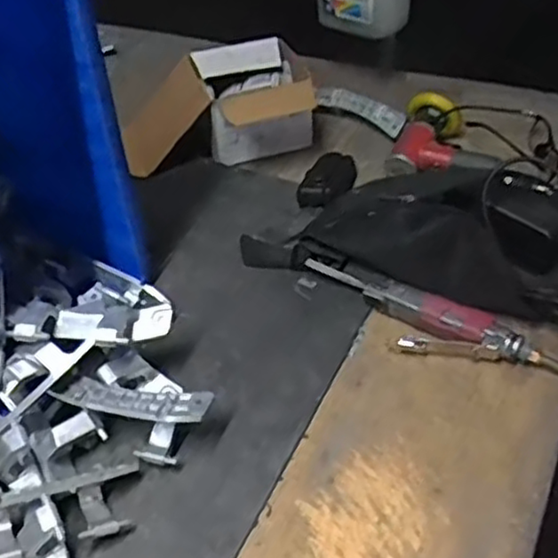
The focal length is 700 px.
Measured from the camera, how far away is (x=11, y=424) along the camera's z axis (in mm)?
538

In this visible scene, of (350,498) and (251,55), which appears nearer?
(350,498)

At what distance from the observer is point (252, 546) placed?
528mm

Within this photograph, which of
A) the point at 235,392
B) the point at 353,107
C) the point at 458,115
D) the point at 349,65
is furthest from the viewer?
the point at 349,65

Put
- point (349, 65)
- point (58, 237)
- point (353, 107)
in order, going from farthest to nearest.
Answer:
point (349, 65) > point (353, 107) > point (58, 237)

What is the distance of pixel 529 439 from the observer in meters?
0.58

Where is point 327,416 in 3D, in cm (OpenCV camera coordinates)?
(4.2, 12.0, 60.5)

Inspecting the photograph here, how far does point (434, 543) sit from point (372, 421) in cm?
11.9

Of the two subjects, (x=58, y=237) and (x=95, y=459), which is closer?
(x=95, y=459)

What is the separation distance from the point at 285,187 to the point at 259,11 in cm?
47.2

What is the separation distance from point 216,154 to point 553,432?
1.802 ft

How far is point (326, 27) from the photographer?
1.07 meters

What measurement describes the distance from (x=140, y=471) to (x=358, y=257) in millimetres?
312

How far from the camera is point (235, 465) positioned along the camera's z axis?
0.58m

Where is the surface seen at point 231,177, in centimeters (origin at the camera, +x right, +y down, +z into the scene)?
(-6.2, -13.2, 91.2)

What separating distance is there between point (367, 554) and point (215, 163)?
1.848 feet

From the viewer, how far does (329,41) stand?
3.595 ft

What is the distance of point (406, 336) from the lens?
0.65 metres

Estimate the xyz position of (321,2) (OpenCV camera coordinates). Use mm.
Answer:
(62, -407, 1039)

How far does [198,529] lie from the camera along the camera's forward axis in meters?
0.54

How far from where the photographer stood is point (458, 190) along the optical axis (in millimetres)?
750

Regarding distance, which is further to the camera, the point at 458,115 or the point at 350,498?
the point at 458,115

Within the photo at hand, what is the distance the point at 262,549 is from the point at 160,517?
0.09 meters
